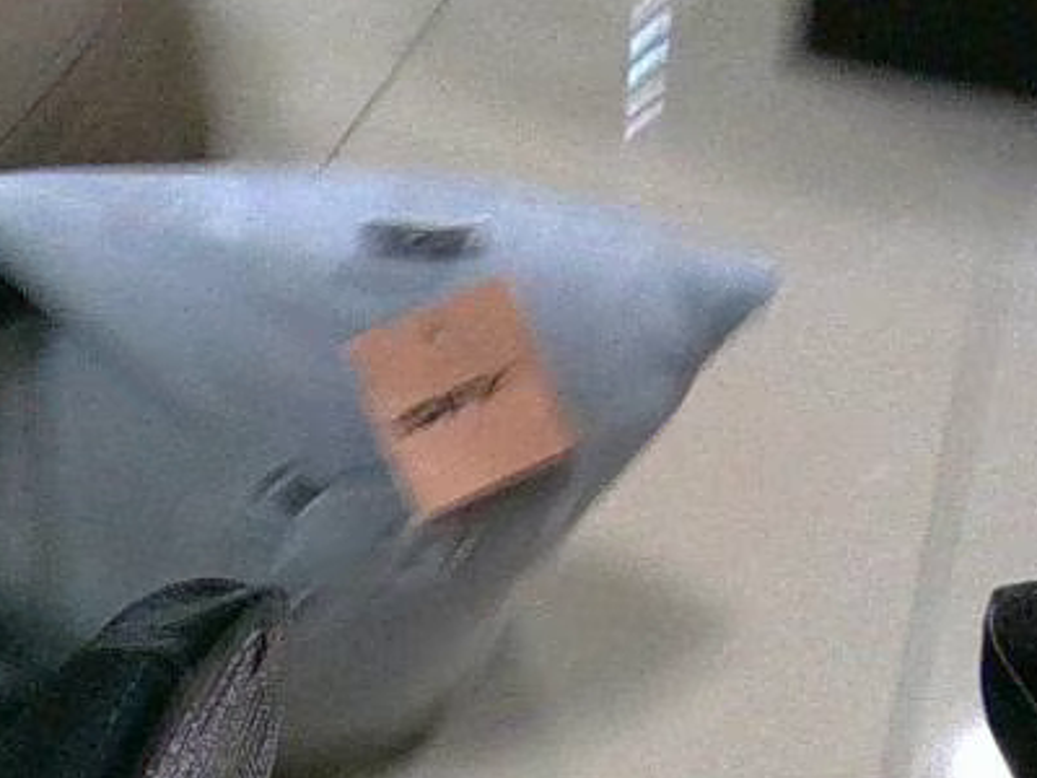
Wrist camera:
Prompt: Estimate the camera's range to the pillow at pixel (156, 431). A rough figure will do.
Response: 0.28 metres.

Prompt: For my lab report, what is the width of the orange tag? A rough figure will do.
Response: 0.05 metres.

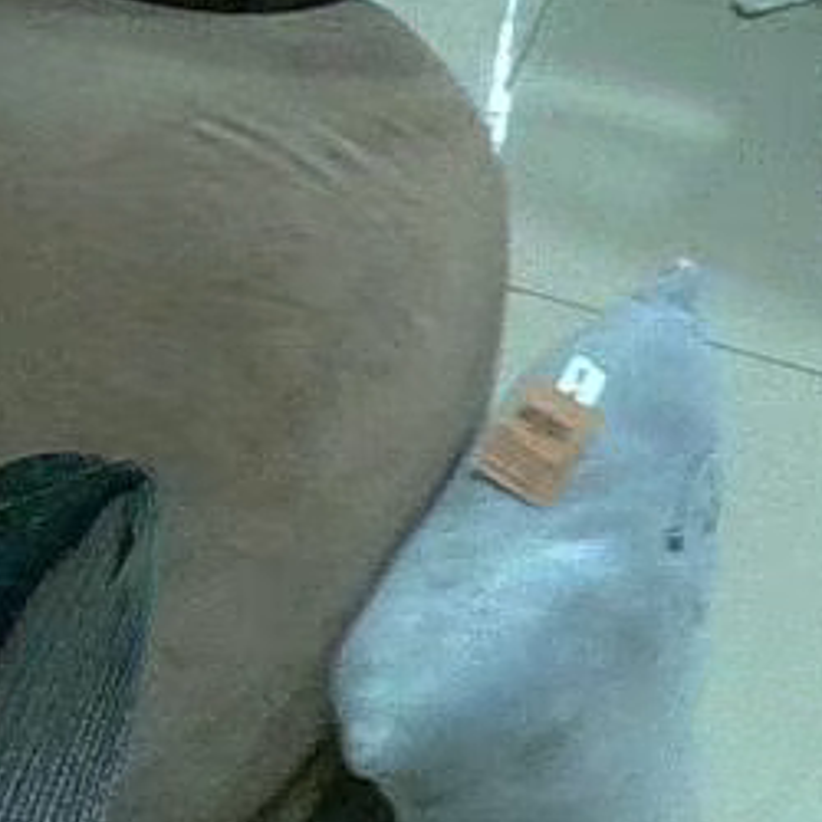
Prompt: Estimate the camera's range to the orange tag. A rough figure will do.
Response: 0.54 metres.

